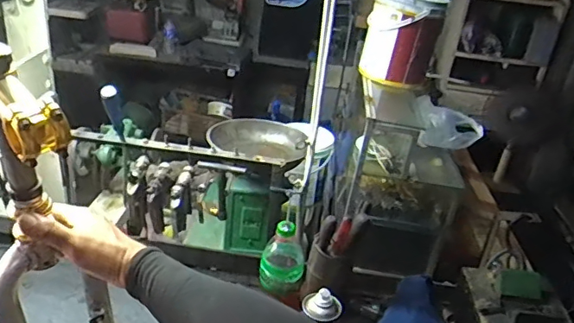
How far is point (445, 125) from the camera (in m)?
1.16
